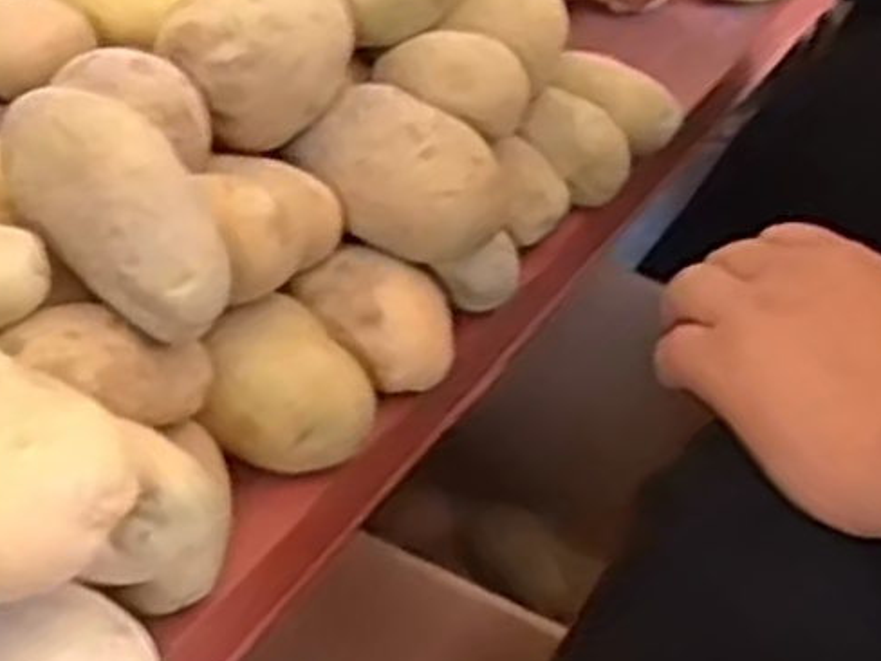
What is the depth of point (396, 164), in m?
0.541
